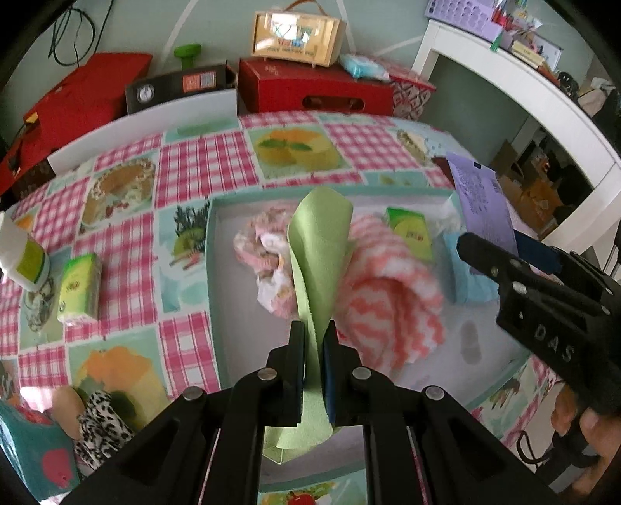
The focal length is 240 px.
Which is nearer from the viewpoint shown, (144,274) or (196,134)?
(144,274)

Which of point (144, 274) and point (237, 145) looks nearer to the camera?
point (144, 274)

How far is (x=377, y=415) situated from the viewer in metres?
0.055

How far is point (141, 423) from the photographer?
120 mm

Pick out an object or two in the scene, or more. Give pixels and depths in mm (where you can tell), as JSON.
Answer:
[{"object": "white shelf", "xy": [523, 89]}, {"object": "white bottle", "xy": [23, 253]}, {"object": "light green cloth", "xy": [318, 248], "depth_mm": 128}, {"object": "teal-rimmed tray", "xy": [211, 272], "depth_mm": 165}, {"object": "pink frilly cloth", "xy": [264, 253], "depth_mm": 176}, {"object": "pink-and-white striped towel", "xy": [388, 306], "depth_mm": 146}]

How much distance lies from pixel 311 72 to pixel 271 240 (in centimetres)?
45.0

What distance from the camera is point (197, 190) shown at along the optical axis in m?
0.230

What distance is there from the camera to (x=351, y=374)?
0.074 metres

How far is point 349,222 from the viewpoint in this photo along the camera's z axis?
5.58 inches

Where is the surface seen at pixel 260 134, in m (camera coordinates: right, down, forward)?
(-0.069, -0.186, 0.292)

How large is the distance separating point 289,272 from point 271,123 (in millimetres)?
265

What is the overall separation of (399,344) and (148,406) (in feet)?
0.656

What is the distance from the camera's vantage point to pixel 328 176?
0.879 ft

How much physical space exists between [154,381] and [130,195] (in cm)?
21.1

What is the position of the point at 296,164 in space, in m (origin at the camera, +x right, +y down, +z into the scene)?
(-0.015, -0.125, 0.271)

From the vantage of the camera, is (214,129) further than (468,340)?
Yes

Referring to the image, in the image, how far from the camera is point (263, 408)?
64 mm

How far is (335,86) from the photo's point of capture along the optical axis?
15.50 inches
